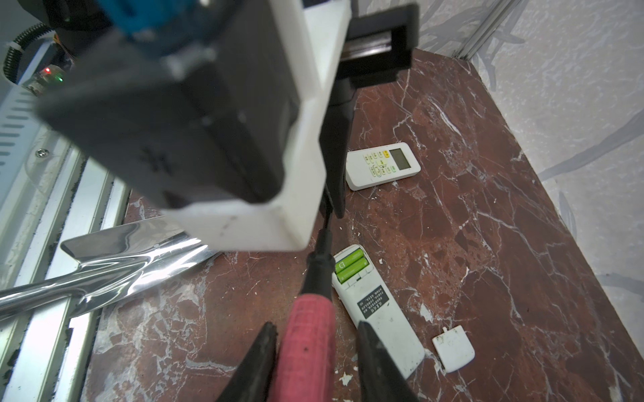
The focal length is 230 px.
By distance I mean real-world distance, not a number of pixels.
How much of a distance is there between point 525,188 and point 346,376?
478mm

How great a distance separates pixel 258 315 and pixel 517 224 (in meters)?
0.448

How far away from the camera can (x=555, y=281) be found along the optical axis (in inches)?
14.30

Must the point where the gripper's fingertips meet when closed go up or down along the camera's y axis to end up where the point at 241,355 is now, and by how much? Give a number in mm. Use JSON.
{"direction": "down", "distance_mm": 84}

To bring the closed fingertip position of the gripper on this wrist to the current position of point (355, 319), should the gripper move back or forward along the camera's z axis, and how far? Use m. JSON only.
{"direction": "forward", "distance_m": 0.149}

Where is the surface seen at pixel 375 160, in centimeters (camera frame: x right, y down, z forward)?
(9.2, -5.9, 34.1)

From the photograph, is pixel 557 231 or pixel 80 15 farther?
pixel 557 231

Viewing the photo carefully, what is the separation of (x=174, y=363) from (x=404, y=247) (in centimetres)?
28.1

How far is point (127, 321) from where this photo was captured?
0.201 m

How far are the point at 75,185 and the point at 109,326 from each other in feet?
0.462

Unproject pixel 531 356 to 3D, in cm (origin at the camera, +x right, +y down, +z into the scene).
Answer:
(28.5, 18.8, 29.6)

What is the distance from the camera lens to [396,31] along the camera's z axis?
0.296 ft

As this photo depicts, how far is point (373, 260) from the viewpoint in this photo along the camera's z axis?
29.1 cm

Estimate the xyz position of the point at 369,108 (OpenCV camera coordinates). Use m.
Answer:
(0.103, -0.163, 0.417)

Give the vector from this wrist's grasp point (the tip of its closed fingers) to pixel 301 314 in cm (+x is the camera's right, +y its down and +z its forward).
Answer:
(-0.4, -0.9, -0.5)

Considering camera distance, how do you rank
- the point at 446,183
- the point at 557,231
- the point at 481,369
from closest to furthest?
the point at 481,369
the point at 446,183
the point at 557,231

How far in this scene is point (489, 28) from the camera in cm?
59.3

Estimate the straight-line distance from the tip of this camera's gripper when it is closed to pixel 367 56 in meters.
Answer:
0.114

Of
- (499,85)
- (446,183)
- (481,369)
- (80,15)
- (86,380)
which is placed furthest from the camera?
(499,85)

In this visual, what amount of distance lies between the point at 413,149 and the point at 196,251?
1.206ft

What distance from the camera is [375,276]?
26.4cm

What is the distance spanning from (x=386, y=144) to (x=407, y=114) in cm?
10.5

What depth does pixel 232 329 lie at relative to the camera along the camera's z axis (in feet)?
0.720

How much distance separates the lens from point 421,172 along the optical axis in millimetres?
383

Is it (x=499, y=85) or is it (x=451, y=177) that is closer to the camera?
(x=451, y=177)

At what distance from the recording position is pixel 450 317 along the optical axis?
288 millimetres

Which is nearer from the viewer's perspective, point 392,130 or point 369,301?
point 369,301
